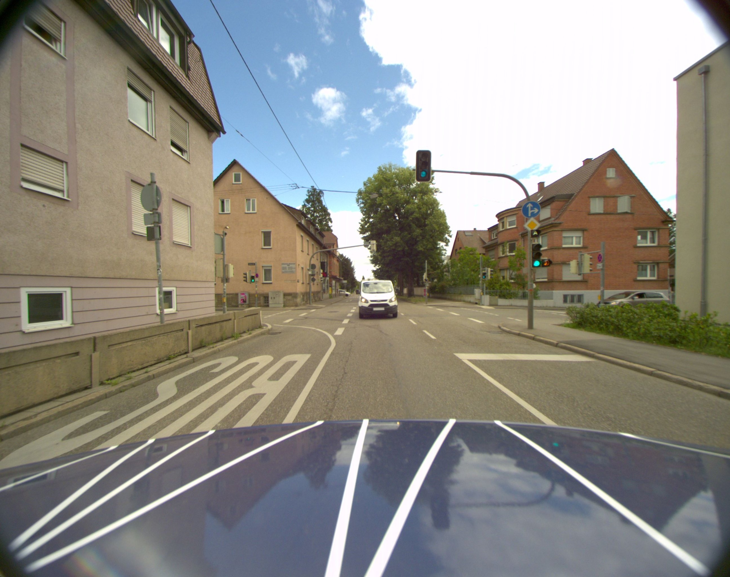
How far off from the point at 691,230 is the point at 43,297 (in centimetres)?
1878

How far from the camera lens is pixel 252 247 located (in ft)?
72.1

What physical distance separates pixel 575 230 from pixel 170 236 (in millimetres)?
27987

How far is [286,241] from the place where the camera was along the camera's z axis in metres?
22.0

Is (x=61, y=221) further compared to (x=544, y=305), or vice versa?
(x=544, y=305)

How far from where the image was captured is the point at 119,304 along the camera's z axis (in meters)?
6.28

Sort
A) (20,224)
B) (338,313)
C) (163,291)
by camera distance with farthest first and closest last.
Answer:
(338,313) > (163,291) > (20,224)

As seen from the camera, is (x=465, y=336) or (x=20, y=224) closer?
(x=20, y=224)

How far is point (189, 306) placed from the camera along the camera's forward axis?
8736mm

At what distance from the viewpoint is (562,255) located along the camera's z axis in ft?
71.9

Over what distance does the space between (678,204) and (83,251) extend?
18676mm

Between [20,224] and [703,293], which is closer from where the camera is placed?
[20,224]

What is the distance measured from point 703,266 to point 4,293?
18603 millimetres

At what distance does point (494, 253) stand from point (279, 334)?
30685 mm

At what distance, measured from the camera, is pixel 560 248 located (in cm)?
2189

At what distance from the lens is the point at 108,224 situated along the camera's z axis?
6.03 metres

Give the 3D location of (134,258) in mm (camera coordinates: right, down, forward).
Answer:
(-6049, -864, 6682)

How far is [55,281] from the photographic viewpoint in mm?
5005

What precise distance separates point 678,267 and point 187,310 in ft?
59.4

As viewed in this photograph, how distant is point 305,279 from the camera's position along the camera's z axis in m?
24.6

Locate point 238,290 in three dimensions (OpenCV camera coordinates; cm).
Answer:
(-1099, -10, 2211)

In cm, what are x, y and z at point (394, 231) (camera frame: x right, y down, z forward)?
(336, -724, 3106)

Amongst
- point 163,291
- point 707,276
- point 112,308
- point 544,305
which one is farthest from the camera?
point 544,305
